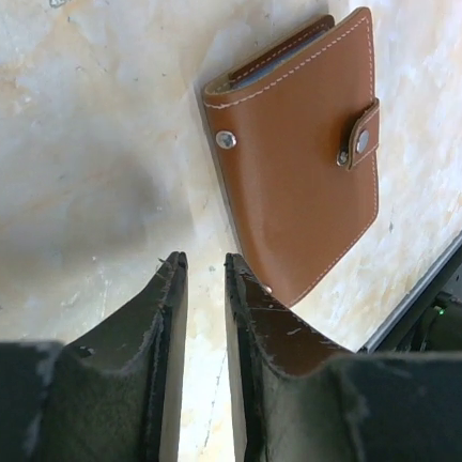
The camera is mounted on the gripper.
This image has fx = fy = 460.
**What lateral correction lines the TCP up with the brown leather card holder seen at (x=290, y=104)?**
right by 2.9 centimeters

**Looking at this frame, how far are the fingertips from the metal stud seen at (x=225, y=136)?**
4.2 centimeters

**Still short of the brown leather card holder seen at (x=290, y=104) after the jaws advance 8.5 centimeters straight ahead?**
no

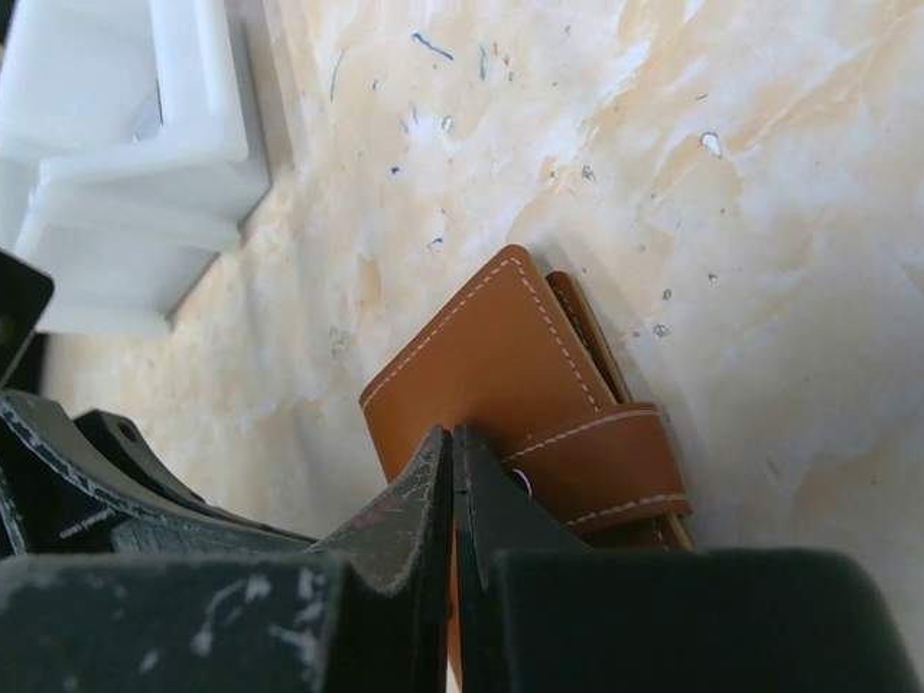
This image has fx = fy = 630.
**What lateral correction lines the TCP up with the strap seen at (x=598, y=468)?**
right by 2.7 centimeters

